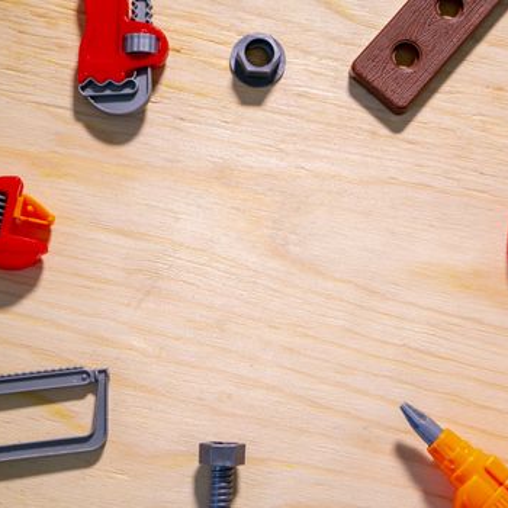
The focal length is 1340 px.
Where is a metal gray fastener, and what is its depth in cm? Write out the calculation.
Pixel: (257, 60)
Edges: (231, 54), (285, 66)
Span in pixels = √((285 - 231)² + (66 - 54)²) = 55 px
Physical span ≈ 2.4 cm
Distance from the camera = focal length × physical span / span in pixels = 1340 × 2.4 / 55 = 58.5 cm
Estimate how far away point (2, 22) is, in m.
0.59
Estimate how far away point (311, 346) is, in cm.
57.1
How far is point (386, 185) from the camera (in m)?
0.58
